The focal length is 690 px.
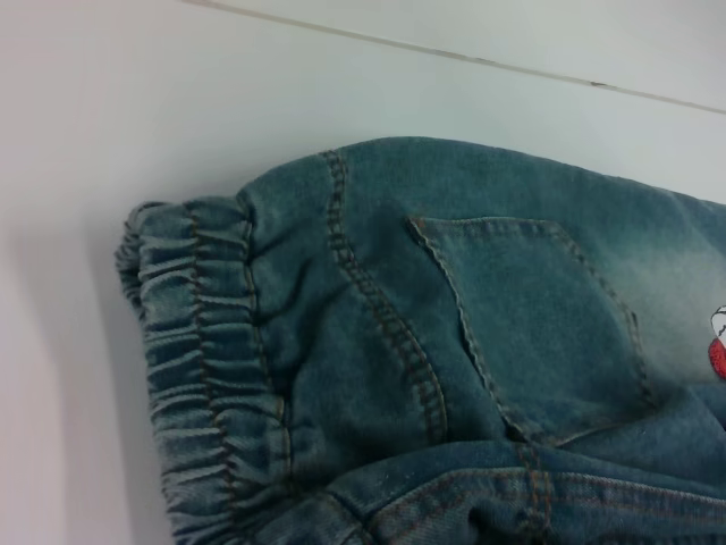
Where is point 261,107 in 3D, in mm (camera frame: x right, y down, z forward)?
(-43, -77, 314)

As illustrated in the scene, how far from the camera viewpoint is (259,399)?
235 mm

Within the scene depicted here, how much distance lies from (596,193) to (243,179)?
213 mm

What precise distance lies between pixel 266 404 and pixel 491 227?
0.16 meters

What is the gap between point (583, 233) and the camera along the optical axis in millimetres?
377

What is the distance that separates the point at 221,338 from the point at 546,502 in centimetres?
13.2

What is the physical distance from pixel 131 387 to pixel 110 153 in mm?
92

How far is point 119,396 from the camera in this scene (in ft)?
0.74

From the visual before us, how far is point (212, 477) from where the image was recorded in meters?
0.21

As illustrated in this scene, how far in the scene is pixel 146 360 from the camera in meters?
0.23

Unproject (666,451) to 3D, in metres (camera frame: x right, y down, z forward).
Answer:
(0.129, 0.073, 0.291)

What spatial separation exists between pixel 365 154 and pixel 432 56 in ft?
0.44

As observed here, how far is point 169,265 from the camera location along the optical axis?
23.0 cm

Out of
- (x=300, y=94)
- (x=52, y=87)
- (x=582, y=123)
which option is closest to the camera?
(x=52, y=87)

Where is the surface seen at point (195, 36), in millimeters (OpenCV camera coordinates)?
(-72, -108, 315)

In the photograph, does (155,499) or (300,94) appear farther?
(300,94)

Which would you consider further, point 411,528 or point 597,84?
point 597,84

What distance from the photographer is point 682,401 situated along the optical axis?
308mm

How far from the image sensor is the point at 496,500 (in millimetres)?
243

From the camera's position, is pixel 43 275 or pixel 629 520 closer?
pixel 43 275

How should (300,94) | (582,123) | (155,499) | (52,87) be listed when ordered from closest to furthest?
(155,499) → (52,87) → (300,94) → (582,123)

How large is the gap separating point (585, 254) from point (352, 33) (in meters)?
0.17

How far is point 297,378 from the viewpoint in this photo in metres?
0.24
